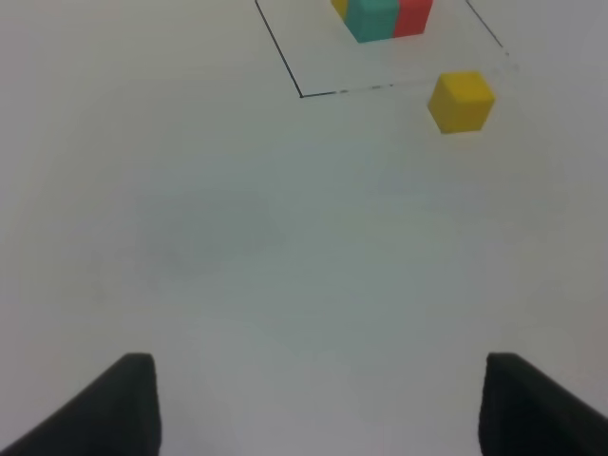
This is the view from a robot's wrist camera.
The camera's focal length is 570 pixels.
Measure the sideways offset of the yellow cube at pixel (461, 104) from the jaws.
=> Right by 12.9 cm.
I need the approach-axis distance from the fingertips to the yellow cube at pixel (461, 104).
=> 39.7 cm.
